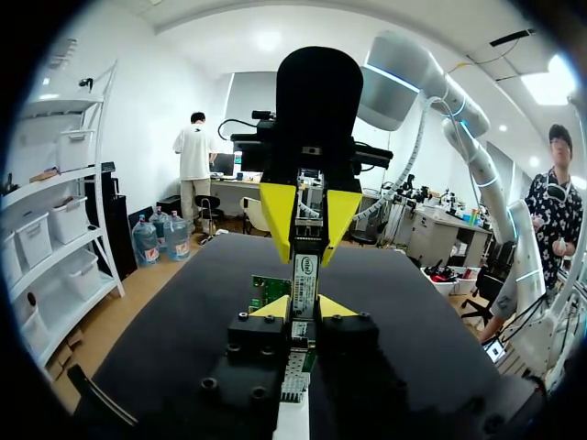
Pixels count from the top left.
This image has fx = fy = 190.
- Find out if point [437, 258] is farther than 4 m from the camera
True or false?
- False.
- What's the camera's distance to point [236, 171]? Use m.
- It's about 2.87 m away.
- Is point [448, 212] more in the foreground than the module near [304, 269]? True or false?
- False.
- What's the camera's distance to point [444, 309]? Use m.
- 0.35 m or so.
- Camera-to-point [244, 117] range? Use m.
- Roughly 2.68 m.
- Compare the depth of point [200, 165] and point [388, 142]. Which is farther?
- Point [388, 142] lies farther out.
